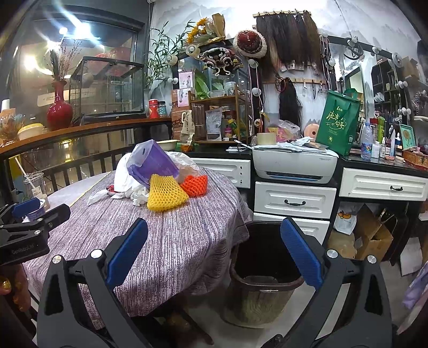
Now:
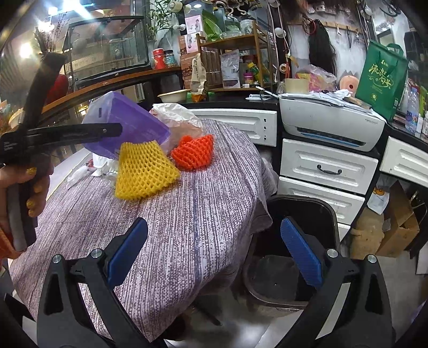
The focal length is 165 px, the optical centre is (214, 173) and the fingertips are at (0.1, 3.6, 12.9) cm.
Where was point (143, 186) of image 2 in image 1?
[167, 201]
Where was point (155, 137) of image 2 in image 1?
[170, 174]
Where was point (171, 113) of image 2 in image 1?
[179, 159]
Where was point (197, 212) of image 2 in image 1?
[203, 216]
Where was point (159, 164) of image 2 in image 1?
[176, 190]
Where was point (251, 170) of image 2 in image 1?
[232, 196]
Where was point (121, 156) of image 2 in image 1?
[152, 182]
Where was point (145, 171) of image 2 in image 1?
[167, 193]
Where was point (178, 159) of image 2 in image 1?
[185, 189]
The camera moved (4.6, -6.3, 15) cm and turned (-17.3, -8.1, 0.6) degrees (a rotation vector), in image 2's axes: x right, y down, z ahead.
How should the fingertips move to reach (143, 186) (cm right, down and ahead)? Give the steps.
In image 1: (167, 201)
Lens distortion: small
Without the rotation = (167, 201) rotated by (17.3, 8.1, -0.6) degrees = (192, 151)
Disparity in x = 192 - 143 = 49 px
Pixels from centre = 192 - 214 = -22 px
Depth = (focal length * move right - pixels from centre * move ahead) / disparity = (165 * 4.6 - (-22) * 15) / 49 = (759 - (-330)) / 49 = 1089 / 49 = 22.2 cm
Right of the camera: about -10.3 cm
Down from the camera: about 1.9 cm
Offset = (right, down, depth) - fingertips = (-10.3, 1.9, 22.2) - (0.1, 3.6, 12.9) = (-10.4, -1.7, 9.3) cm
Between the fingers? no
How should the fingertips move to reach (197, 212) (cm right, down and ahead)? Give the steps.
In image 1: (203, 216)
Lens distortion: small
Without the rotation = (203, 216) rotated by (17.3, 8.1, -0.6) degrees = (227, 165)
Disparity in y = 165 - 212 = -47 px
Pixels from centre = 165 - 173 = -8 px
Depth = (focal length * move down - pixels from centre * move ahead) / disparity = (165 * (-6.3) - (-8) * 15) / (-47) = (-1039.5 - (-120)) / (-47) = -919.5 / (-47) = 19.6 cm
Right of the camera: about -2.1 cm
Down from the camera: about 4.8 cm
Offset = (right, down, depth) - fingertips = (-2.1, 4.8, 19.6) - (0.1, 3.6, 12.9) = (-2.2, 1.2, 6.7) cm
Between the fingers? no
